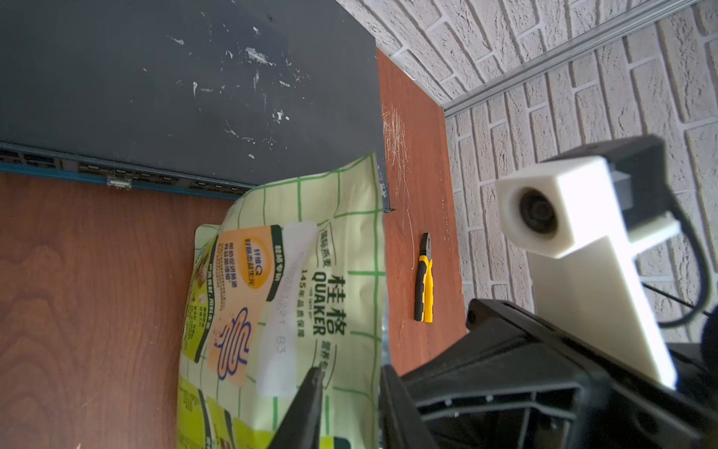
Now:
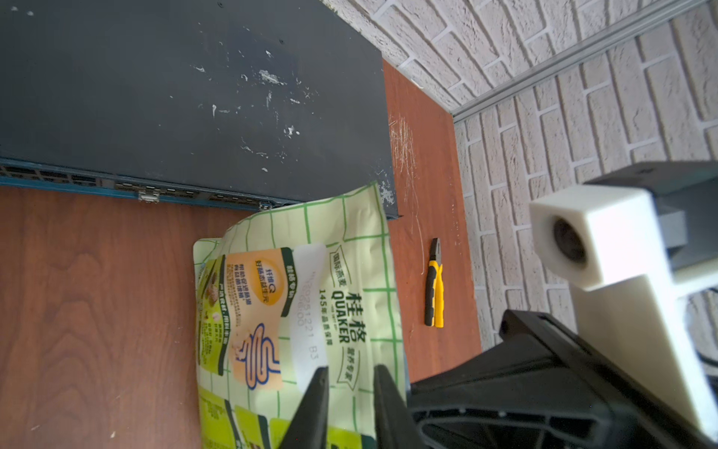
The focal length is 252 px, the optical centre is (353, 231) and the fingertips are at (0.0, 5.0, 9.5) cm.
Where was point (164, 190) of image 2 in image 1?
[137, 175]
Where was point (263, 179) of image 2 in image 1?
[250, 166]
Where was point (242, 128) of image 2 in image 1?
[226, 110]
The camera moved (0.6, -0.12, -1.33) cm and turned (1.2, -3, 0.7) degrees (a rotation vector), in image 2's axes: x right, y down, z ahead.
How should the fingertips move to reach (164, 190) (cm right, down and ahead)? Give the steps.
Match in image 1: (137, 175)
Lens distortion: small
Without the rotation = (137, 175) rotated by (-1.2, 3, -0.7) degrees = (159, 185)
Disparity in x = 159 − 164 = -5 px, too small to triangulate
Estimated depth ≈ 21.5 cm
Right of the camera ≈ -16.2 cm
Down from the camera ≈ -3.3 cm
From the fingertips = (right, down, depth) − fingertips = (-16.2, -3.3, 21.5) − (0.0, 5.0, 9.5) = (-16.2, -8.3, 12.0) cm
Between the fingers? no
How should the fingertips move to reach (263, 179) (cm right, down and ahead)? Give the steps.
Match in image 1: (250, 166)
Lens distortion: small
Without the rotation = (250, 166) rotated by (-1.2, 3, -0.7) degrees = (265, 174)
Disparity in y = 174 − 179 = -5 px, too small to triangulate
Estimated depth ≈ 26.1 cm
Right of the camera ≈ -9.3 cm
Down from the camera ≈ -5.0 cm
From the fingertips = (right, down, depth) − fingertips = (-9.3, -5.0, 26.1) − (0.0, 5.0, 9.5) = (-9.3, -10.0, 16.6) cm
Between the fingers? no
